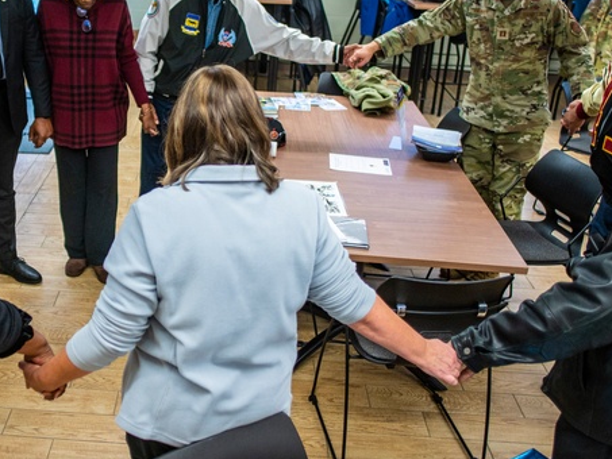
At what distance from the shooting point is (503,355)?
1.99m

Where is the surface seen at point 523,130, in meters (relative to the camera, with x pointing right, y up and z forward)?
(1.00, 0.47, 3.84)

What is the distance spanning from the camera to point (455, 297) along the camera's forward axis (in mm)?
2669

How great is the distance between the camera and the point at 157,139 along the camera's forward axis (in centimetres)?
380

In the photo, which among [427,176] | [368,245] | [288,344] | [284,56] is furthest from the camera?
[284,56]

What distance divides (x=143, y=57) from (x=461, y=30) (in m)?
1.56

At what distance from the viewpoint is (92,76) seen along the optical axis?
341 cm

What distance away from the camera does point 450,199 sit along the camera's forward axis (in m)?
3.17

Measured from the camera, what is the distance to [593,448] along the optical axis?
2.04 m

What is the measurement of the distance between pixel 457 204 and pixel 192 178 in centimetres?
178

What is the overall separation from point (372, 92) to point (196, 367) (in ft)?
9.16

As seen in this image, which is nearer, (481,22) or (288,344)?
(288,344)

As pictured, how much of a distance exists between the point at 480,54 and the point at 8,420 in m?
2.68

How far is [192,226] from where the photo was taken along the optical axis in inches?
58.4

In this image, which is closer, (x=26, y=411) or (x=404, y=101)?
(x=26, y=411)

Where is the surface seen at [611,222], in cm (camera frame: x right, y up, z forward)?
(113, 3, 314)

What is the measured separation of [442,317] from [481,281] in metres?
0.21

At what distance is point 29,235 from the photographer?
166 inches

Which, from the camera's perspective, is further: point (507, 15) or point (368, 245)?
point (507, 15)

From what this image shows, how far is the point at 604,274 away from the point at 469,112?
7.39ft

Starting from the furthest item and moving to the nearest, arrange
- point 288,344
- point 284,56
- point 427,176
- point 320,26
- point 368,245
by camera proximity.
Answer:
point 320,26 → point 284,56 → point 427,176 → point 368,245 → point 288,344

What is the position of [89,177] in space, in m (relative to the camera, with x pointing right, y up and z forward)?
(-1.05, 0.25, 3.67)

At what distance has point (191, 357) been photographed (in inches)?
61.9
